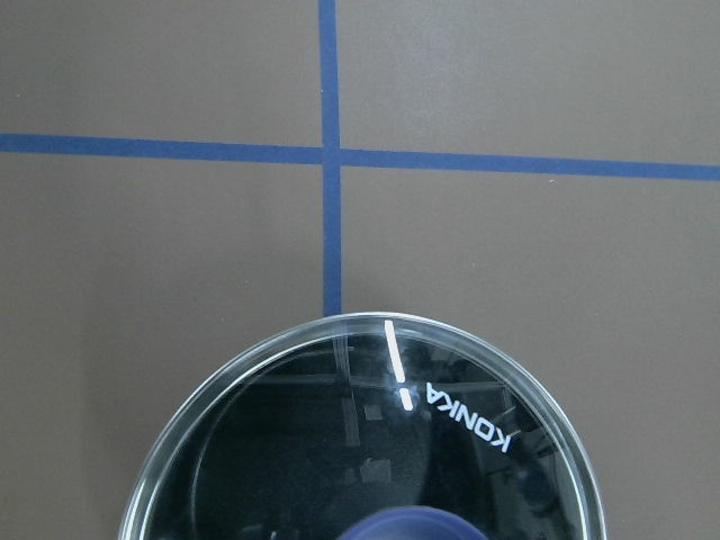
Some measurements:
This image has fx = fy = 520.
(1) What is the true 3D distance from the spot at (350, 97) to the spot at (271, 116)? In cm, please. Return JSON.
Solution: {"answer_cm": 4.7}
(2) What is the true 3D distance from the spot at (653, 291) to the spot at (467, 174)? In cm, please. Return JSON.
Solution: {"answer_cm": 13.4}
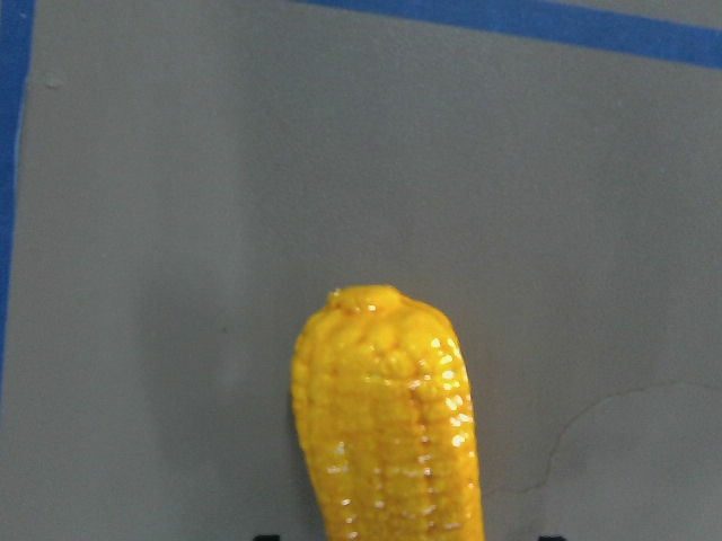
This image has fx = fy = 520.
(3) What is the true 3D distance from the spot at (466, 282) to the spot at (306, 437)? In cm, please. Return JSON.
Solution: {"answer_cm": 6.4}
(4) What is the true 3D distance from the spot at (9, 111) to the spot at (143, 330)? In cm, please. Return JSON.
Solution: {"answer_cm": 7.5}
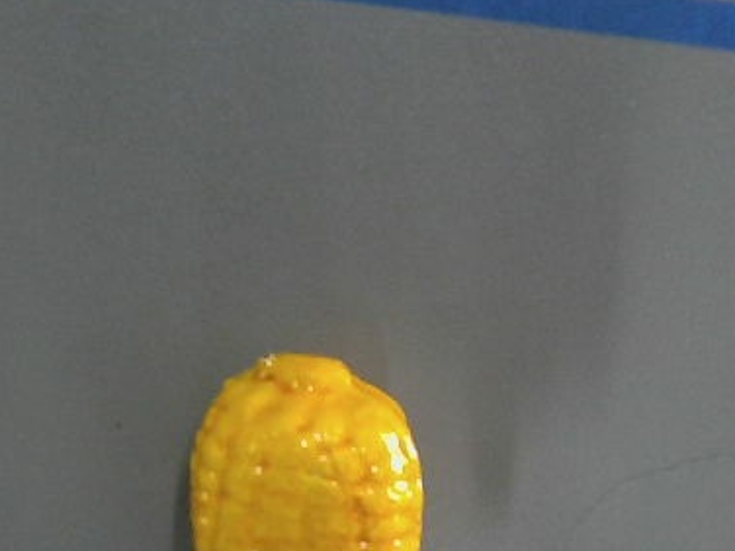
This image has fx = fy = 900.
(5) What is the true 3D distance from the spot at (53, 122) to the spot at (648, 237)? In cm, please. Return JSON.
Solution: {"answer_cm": 13.0}
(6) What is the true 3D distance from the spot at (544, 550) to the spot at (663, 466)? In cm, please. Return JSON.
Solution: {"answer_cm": 3.3}
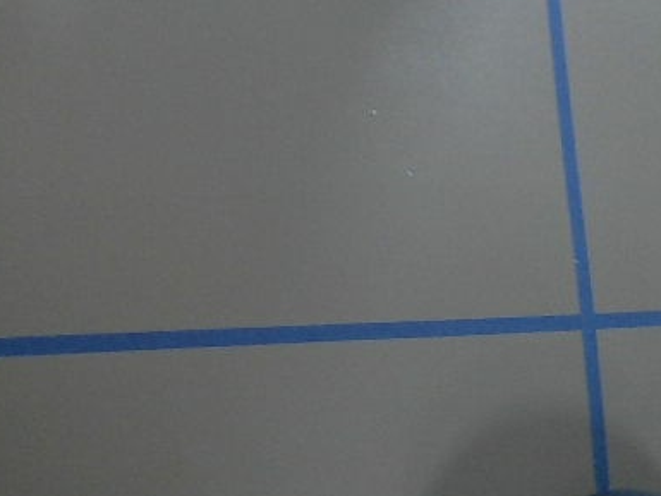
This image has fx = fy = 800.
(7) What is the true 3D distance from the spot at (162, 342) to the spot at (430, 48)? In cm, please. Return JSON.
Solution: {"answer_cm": 24.0}
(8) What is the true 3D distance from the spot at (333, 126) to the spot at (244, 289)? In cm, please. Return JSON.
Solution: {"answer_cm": 11.1}
